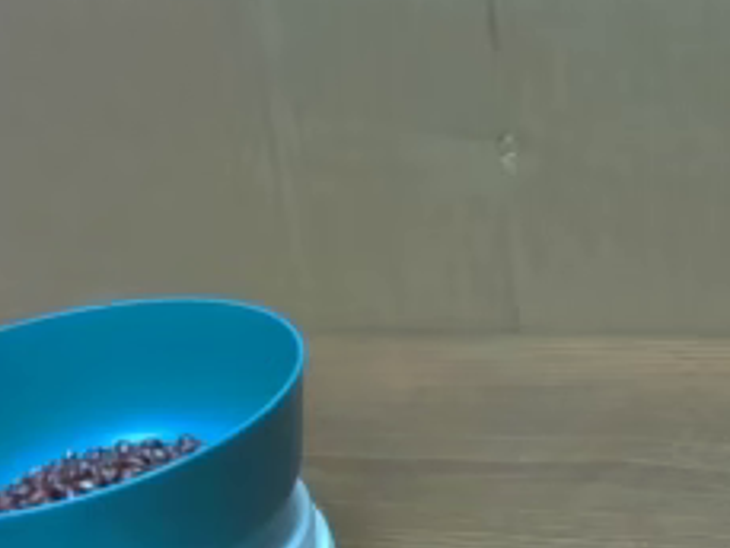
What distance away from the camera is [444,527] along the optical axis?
45.6cm

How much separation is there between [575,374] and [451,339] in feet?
0.323

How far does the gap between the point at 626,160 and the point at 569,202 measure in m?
0.043

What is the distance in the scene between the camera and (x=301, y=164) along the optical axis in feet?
2.180

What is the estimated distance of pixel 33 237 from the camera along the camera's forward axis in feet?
2.485

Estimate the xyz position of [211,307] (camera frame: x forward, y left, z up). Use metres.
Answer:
(0.454, 0.060, -0.015)

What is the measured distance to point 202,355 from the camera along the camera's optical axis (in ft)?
1.512

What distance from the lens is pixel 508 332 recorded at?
0.650 meters

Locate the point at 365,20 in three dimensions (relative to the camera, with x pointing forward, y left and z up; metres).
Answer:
(0.619, -0.004, 0.143)

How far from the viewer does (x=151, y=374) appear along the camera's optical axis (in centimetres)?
47.0

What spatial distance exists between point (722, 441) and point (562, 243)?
6.97 inches

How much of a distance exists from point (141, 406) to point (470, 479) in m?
0.149

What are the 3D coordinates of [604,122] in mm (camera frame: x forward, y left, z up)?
(584, -136, 87)

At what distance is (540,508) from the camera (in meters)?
0.456

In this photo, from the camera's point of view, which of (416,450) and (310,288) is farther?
(310,288)

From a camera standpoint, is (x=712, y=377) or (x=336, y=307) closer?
(x=712, y=377)

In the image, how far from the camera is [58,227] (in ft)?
2.449

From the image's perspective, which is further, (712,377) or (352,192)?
(352,192)

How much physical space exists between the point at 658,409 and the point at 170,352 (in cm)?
24.1

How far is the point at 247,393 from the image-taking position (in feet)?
1.471

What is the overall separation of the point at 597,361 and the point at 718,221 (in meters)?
0.108
